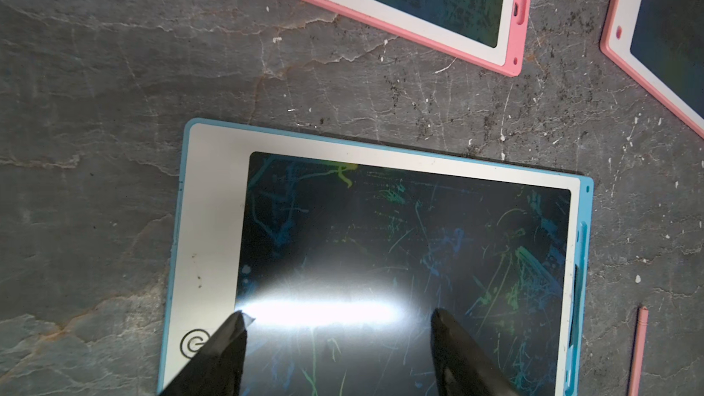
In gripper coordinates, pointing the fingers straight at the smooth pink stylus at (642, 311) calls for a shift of 10.3 inches to the right and 4.8 inches down.
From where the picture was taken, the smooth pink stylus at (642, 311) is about 9.7 inches away.
